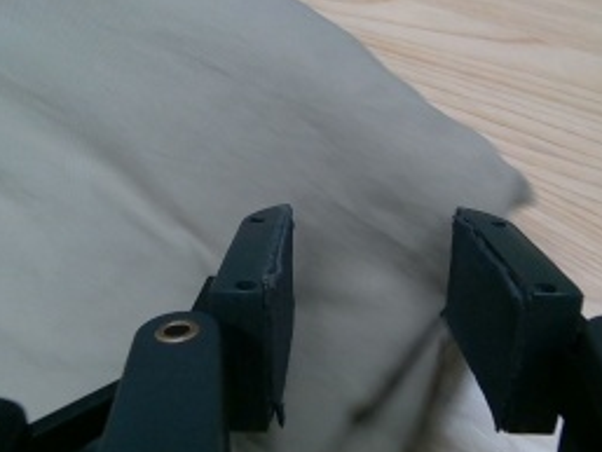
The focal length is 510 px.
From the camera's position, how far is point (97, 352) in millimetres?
140

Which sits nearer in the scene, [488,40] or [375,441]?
[375,441]

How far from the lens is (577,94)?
17.5 centimetres

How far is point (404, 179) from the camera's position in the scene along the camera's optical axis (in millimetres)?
156

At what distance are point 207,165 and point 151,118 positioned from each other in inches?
1.13

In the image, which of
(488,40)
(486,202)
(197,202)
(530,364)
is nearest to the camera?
(530,364)

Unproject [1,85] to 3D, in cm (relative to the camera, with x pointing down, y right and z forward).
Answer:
(-5.2, -11.0, 19.5)

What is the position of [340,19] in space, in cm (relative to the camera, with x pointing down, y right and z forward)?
(-8.5, 1.7, 21.1)

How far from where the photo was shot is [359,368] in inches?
4.39

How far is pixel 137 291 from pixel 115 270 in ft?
0.039

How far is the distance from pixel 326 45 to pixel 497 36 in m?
0.069

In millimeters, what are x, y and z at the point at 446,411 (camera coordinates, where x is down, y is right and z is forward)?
(45, 35, 120)

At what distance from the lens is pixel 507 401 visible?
0.077 metres

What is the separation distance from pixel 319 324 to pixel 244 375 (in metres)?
0.049

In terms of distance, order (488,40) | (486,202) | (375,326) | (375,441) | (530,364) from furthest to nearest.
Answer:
1. (488,40)
2. (486,202)
3. (375,326)
4. (375,441)
5. (530,364)

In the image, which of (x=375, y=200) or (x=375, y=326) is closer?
(x=375, y=326)

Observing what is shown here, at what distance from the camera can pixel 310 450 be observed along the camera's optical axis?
0.320 feet

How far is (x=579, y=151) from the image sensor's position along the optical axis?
16.1 cm

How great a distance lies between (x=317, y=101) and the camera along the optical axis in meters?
0.175

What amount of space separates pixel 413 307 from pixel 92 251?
0.102 meters

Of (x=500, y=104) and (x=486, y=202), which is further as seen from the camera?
(x=500, y=104)

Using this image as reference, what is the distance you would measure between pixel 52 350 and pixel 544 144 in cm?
16.1

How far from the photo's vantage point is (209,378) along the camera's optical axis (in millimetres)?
63
